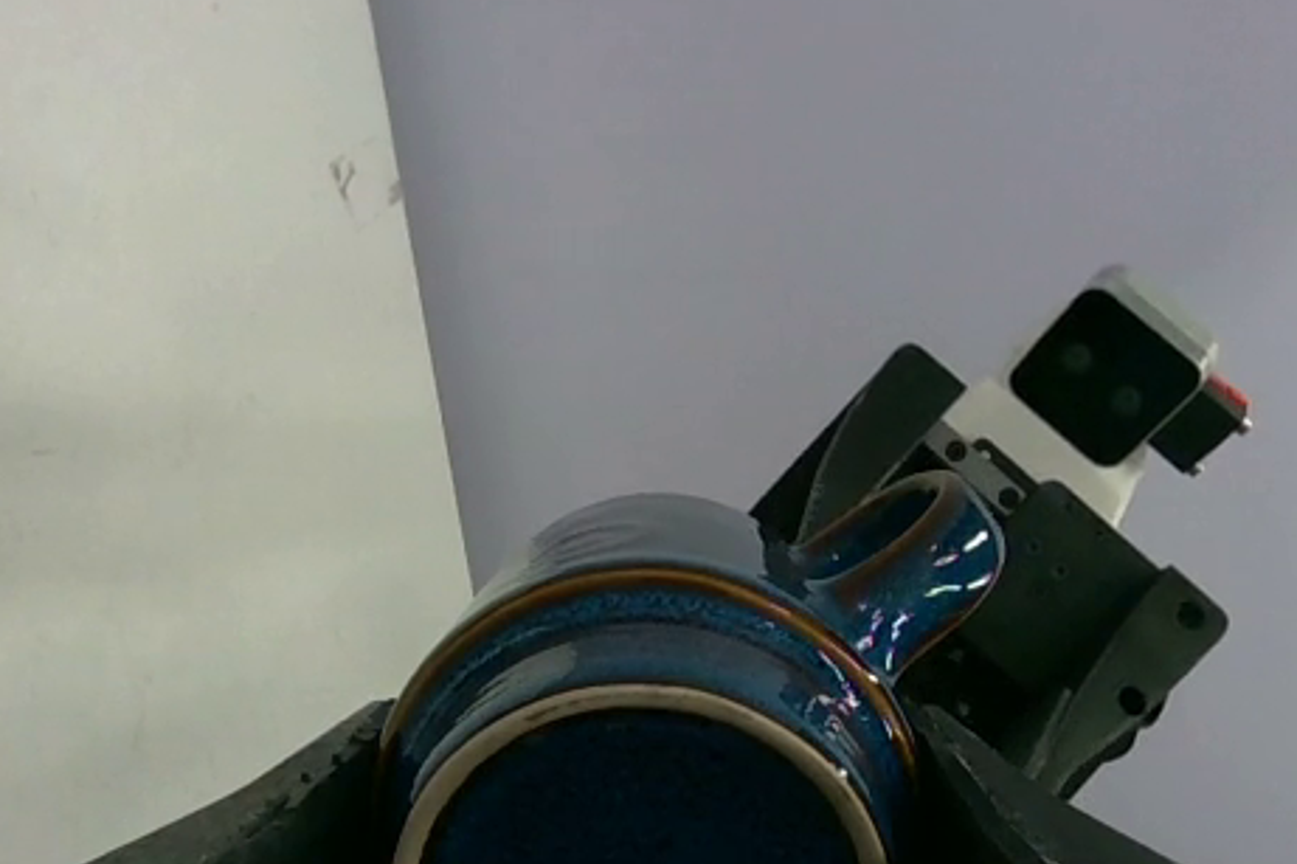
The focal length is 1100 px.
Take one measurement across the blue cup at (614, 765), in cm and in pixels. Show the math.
Actual size: about 5.5 cm
Edges: (399, 706), (895, 842)
Size in the image = sqrt((895 - 399)^2 + (842 - 706)^2) = 514 px
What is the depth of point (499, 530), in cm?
85.3
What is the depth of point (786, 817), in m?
0.104
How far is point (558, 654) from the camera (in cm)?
10.8
